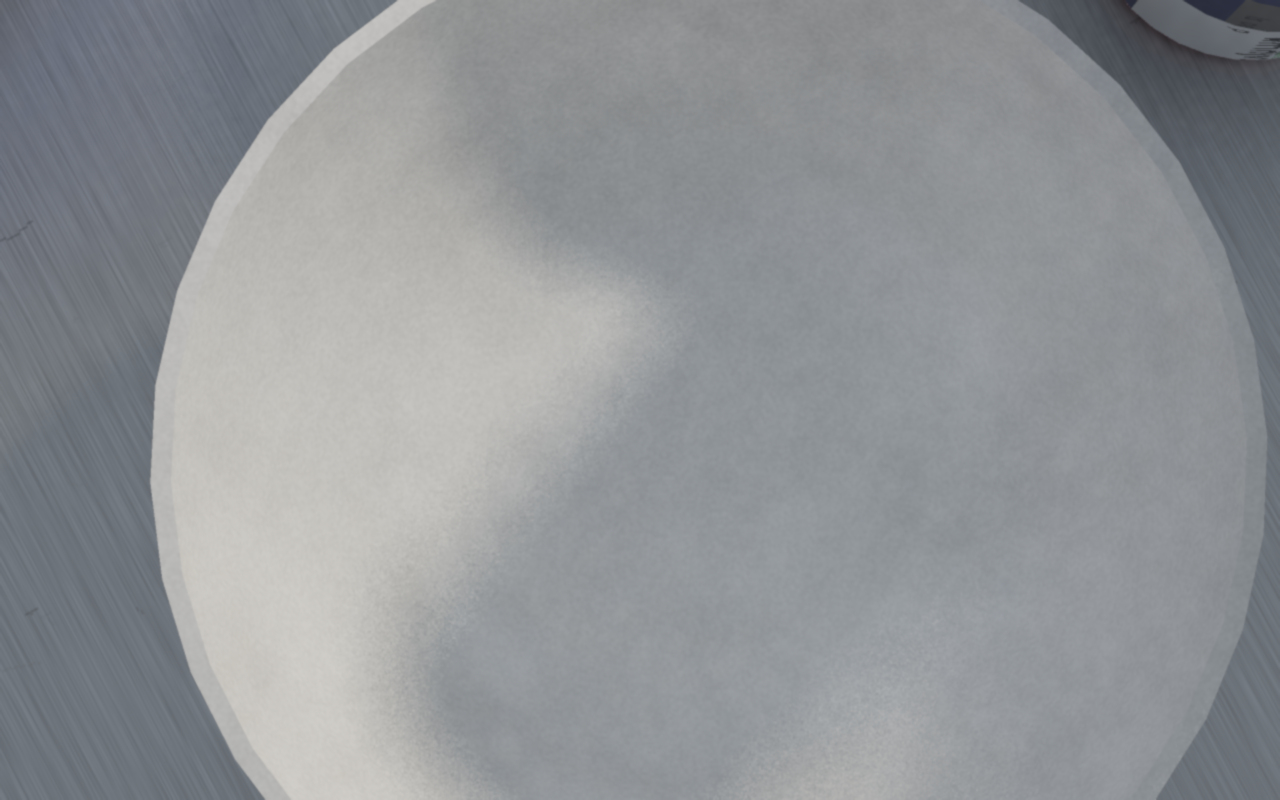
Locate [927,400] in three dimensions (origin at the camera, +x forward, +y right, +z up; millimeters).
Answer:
(640, 45, 0)

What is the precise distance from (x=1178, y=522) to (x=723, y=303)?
8.2 cm

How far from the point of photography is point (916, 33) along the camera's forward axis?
61.2 centimetres

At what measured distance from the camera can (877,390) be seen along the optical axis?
2.102 ft

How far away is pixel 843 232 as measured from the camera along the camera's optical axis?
640 millimetres

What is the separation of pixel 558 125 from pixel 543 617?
3.05 inches

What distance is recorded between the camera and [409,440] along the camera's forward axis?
2.090ft

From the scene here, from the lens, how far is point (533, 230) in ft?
2.096

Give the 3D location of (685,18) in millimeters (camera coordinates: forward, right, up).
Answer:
(619, 7, 58)

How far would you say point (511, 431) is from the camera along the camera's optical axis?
0.640 m

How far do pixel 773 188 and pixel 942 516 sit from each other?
58mm

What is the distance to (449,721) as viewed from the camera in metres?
0.627

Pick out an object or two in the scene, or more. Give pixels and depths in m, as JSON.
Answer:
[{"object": "bowl", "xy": [709, 415], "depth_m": 0.640}]

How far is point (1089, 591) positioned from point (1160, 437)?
2.7cm

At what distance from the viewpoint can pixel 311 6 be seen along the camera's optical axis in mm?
648
